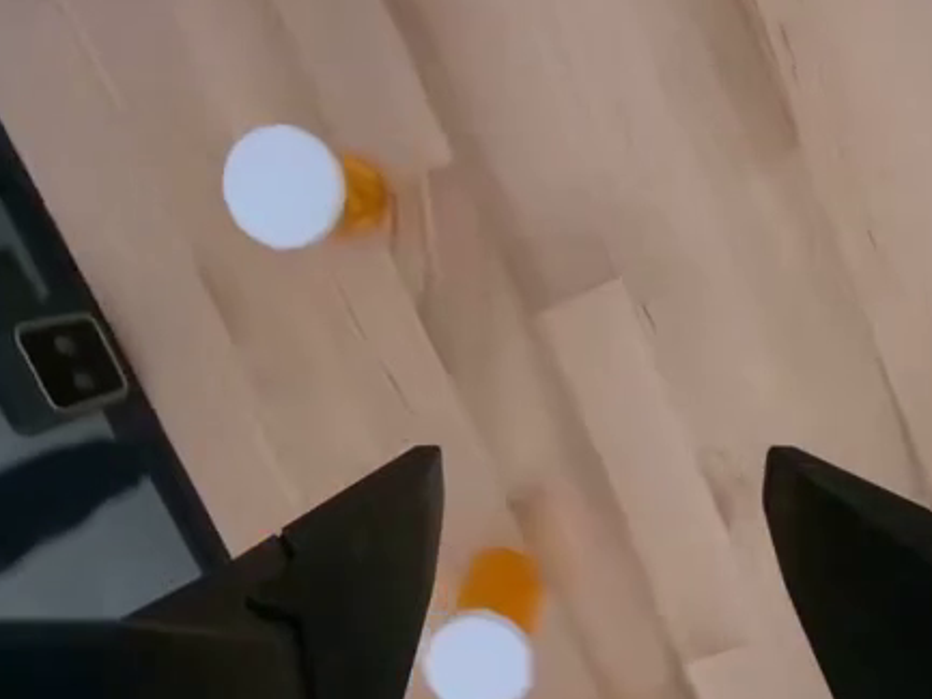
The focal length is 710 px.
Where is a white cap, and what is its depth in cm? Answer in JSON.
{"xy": [285, 177], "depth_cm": 25.7}
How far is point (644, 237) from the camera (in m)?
0.312
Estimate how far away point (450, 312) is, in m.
0.328
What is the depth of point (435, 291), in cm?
32.7
